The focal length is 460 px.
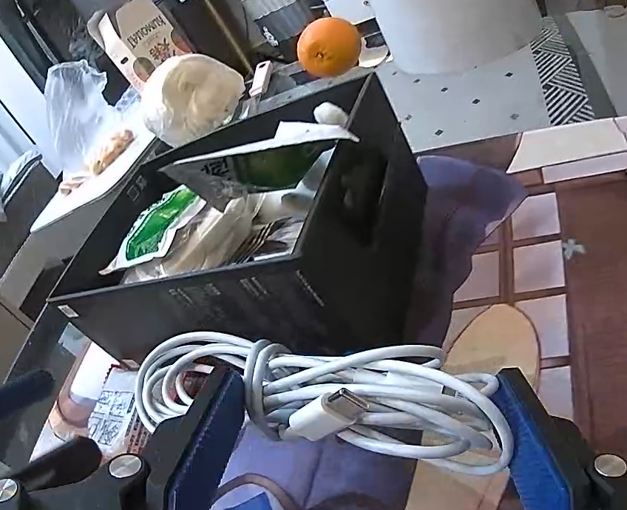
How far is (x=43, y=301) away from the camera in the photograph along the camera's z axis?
1.690 meters

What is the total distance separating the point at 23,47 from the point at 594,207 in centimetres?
326.2

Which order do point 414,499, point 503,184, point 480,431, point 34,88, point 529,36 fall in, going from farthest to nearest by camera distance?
point 34,88 > point 529,36 > point 503,184 > point 414,499 > point 480,431

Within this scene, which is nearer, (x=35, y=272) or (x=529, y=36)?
(x=529, y=36)

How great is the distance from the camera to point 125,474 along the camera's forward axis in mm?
73

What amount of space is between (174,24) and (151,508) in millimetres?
2301

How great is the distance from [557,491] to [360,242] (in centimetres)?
11.0

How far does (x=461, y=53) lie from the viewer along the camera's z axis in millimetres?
324

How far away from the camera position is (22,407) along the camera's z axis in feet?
0.748

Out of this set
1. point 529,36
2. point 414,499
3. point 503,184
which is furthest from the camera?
point 529,36

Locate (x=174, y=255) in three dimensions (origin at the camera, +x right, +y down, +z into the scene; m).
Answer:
(-0.069, 0.000, 0.218)

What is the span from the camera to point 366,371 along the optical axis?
110mm

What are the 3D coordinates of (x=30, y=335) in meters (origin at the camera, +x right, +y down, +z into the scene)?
(-0.307, 0.083, 0.415)

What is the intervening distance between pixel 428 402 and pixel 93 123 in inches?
52.07

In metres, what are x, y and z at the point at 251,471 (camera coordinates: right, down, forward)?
(-0.028, 0.090, 0.174)

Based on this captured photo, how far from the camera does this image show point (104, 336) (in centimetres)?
22.4

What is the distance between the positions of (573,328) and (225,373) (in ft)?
0.398

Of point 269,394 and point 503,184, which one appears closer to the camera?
point 269,394

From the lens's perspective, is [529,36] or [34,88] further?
[34,88]

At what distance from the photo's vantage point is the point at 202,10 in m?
2.037

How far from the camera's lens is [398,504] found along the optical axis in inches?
5.34

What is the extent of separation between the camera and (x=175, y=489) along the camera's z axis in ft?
0.238

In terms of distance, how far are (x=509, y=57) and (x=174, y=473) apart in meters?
0.357
